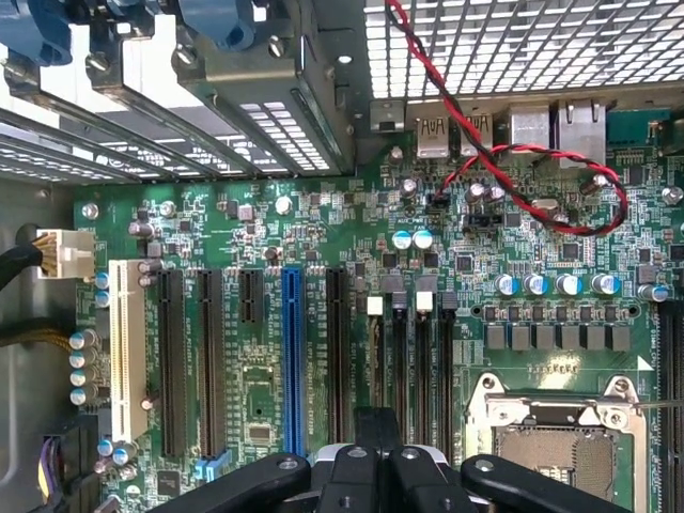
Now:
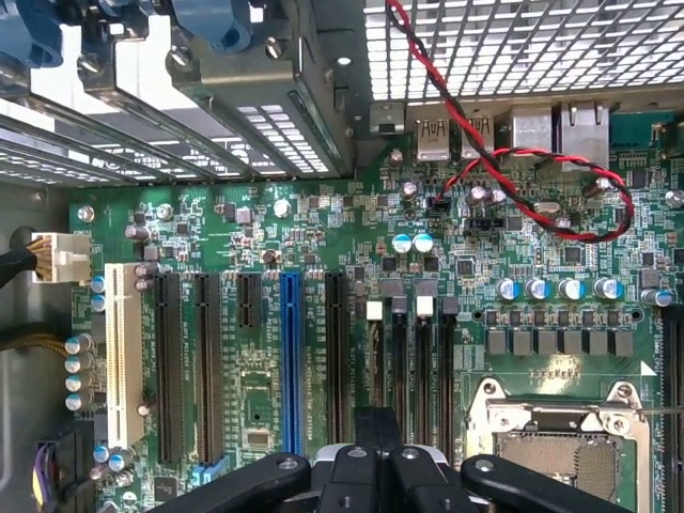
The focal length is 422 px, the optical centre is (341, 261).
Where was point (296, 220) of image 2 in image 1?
[297, 217]
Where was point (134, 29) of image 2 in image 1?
[140, 28]
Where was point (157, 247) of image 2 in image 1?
[160, 244]
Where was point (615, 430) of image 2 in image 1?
[612, 424]
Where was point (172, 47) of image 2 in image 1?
[178, 46]
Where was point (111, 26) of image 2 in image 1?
[118, 25]
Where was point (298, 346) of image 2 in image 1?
[300, 342]
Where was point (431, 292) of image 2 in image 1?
[430, 288]
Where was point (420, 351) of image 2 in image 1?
[420, 346]
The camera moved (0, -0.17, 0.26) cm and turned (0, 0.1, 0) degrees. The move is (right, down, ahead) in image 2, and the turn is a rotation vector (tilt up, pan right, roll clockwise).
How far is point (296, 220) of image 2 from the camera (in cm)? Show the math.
In image 1: (297, 217)
Lens distortion: small
Corrected for the turn = (297, 217) rotated by (0, -0.1, 0) degrees = (296, 217)
Shift in y = 217 - 220 = -3 px, too small to triangulate
Depth ~ 19.8 cm
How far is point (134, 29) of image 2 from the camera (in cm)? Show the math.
In image 1: (140, 28)
Lens distortion: small
Corrected for the turn = (140, 28) rotated by (0, -0.1, 0) degrees = (139, 28)
Shift in x = 139 - 134 = 5 px, too small to triangulate
Depth ~ 8.9 cm
